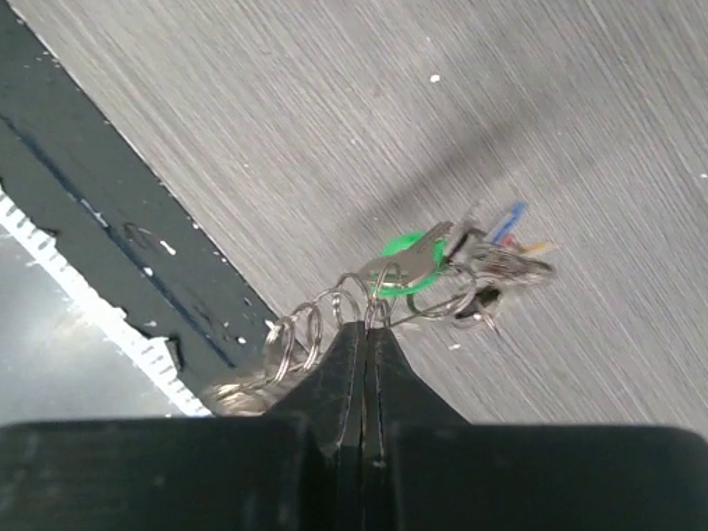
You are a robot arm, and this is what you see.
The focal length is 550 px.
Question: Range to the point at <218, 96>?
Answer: Around 35.1 cm

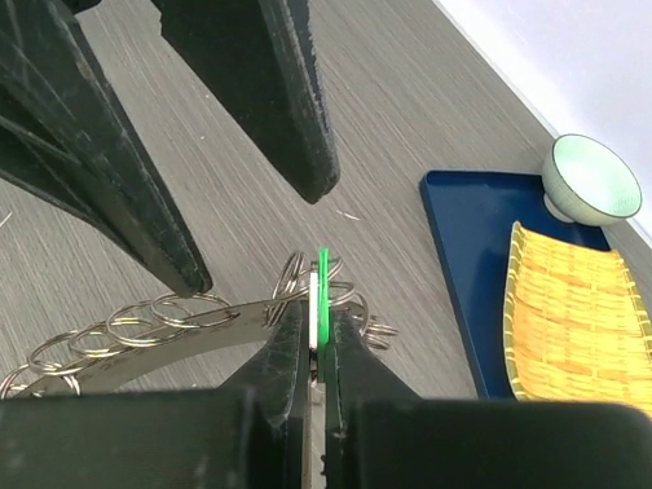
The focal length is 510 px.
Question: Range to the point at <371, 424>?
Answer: Around 3.5 cm

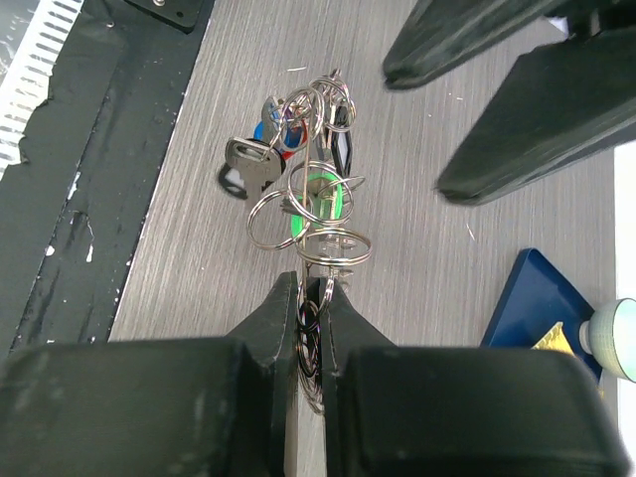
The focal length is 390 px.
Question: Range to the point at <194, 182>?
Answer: Around 36.0 cm

